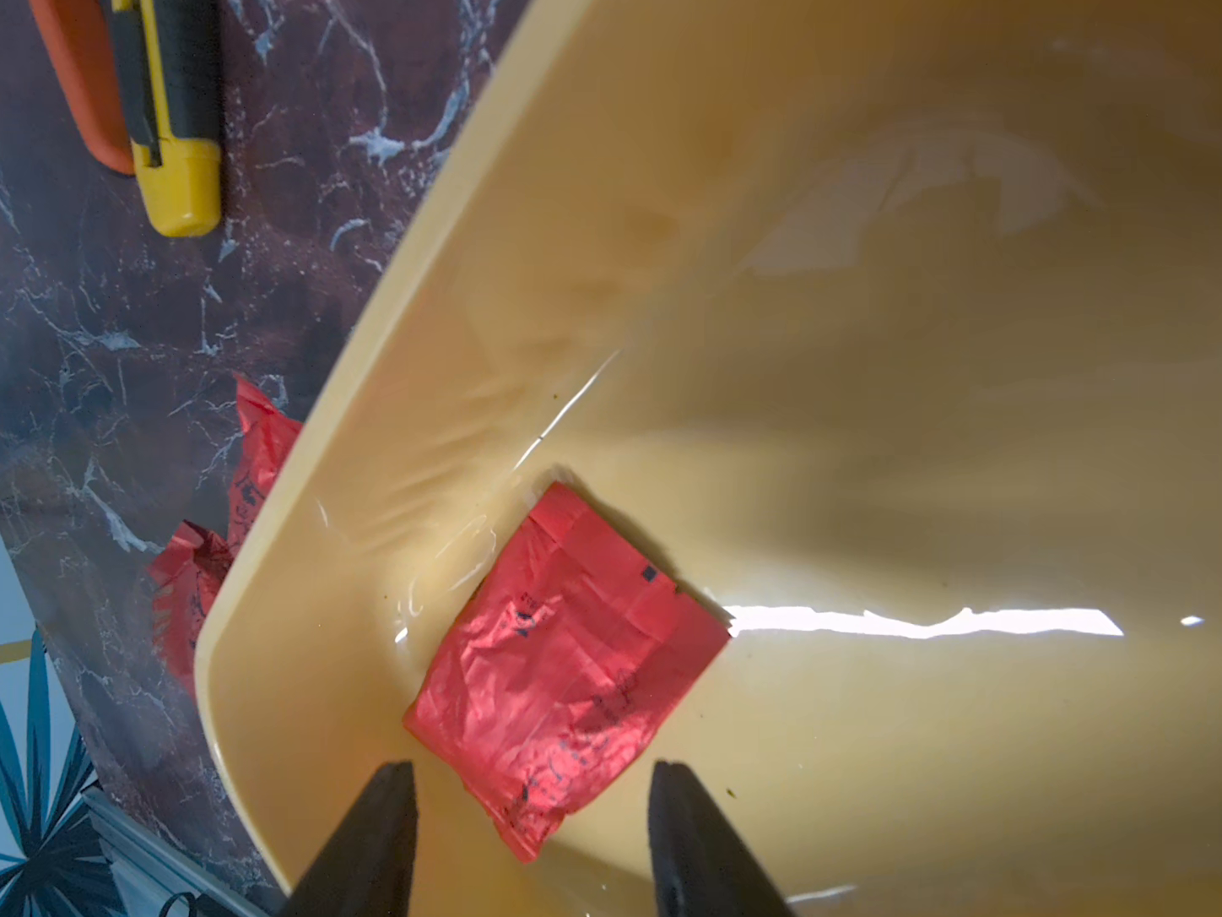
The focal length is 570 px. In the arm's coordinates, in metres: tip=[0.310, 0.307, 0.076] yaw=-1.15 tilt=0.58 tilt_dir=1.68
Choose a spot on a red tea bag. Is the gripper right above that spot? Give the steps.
Red tea bag: pixel (574, 653)
Going straight down, the gripper lands at: (640, 646)
Gap right in the picture ≈ -0.015 m
Gap up in the picture ≈ -0.005 m
Picture right, in the arm's axes = (cos(yaw), sin(yaw)) = (cos(-1.15), sin(-1.15)) = (0.408, -0.913)
Picture up, in the arm's axes = (-sin(yaw), cos(yaw)) = (0.913, 0.408)
Move = gap right · picture right + gap up · picture up = -0.015 · (0.408, -0.913) + (-0.005) · (0.913, 0.408) = (-0.011, 0.012) m
New position = tip + move = (0.310, 0.307) + (-0.011, 0.012) = (0.299, 0.319) m
Distance to move = √((-0.011)² + 0.012²) = 0.016 m
Lined up (within 0.02 m)? 0.016 < 0.02, so yes
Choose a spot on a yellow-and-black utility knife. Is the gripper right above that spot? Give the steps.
Yellow-and-black utility knife: pixel (181, 83)
Going straight down, the gripper lands at: (640, 646)
Gap right in the picture ≈ -0.149 m
Gap up in the picture ≈ 0.128 m
Picture right, in the arm's axes = (cos(yaw), sin(yaw)) = (cos(-1.15), sin(-1.15)) = (0.408, -0.913)
Picture up, in the arm's axes = (-sin(yaw), cos(yaw)) = (0.913, 0.408)
Move = gap right · picture right + gap up · picture up = -0.149 · (0.408, -0.913) + 0.128 · (0.913, 0.408) = (0.056, 0.188) m
New position = tip + move = (0.310, 0.307) + (0.056, 0.188) = (0.366, 0.495) m
Distance to move = √(0.056² + 0.188²) = 0.196 m
Lined up (within 0.02 m)? 0.196 ≥ 0.02, so no
